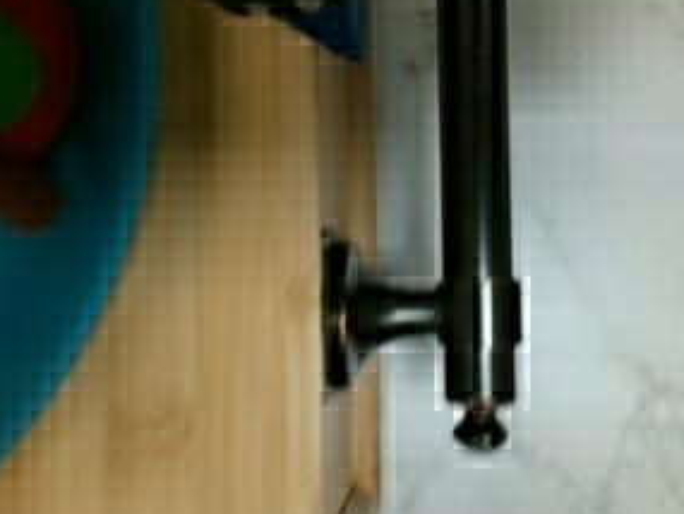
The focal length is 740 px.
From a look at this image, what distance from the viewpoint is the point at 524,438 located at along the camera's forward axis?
29.8 cm

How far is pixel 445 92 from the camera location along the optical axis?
0.720 ft

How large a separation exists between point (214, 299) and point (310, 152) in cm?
4.3

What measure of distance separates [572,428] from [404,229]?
4.16 inches

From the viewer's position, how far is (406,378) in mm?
306

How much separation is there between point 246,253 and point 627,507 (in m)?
0.201

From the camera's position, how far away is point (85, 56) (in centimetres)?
17.1

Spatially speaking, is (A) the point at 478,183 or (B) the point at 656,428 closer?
(A) the point at 478,183

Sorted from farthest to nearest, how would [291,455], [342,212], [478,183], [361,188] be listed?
[361,188] > [342,212] > [478,183] > [291,455]

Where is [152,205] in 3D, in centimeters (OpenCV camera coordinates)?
(-4.7, -1.3, 18.7)

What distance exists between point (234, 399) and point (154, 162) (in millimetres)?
62

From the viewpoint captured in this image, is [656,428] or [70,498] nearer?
[70,498]

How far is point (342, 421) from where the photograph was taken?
0.228 metres

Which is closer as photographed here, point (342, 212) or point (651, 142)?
point (342, 212)

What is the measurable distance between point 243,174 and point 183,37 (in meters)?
0.037

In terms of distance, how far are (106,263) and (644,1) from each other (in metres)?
0.238

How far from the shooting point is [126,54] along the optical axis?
0.166 m

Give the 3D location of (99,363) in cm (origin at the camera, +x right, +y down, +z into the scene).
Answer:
(-6.0, 2.6, 18.9)

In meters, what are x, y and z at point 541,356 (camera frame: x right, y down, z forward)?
(0.081, 0.041, 0.297)

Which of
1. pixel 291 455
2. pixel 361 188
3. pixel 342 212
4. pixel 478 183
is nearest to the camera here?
pixel 291 455

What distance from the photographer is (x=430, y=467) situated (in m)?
0.303

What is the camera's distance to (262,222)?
183 millimetres

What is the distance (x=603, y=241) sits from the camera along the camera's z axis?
29.4 cm
